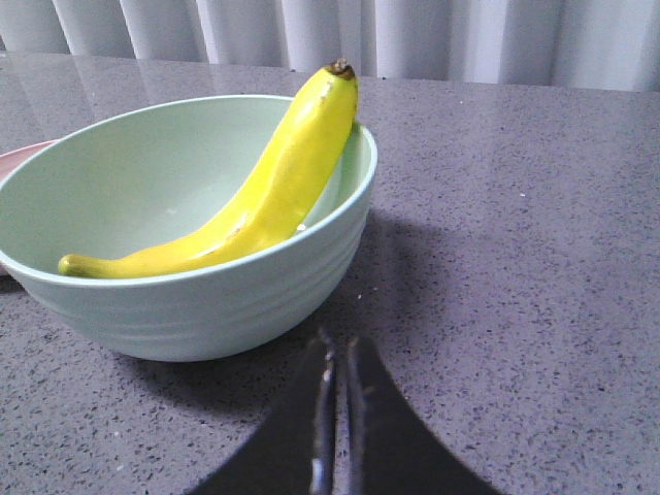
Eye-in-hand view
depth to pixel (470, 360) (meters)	0.264
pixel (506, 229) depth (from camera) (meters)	0.357
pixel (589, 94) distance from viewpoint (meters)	0.546
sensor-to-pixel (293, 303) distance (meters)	0.228
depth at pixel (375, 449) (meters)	0.071
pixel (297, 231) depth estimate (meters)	0.302
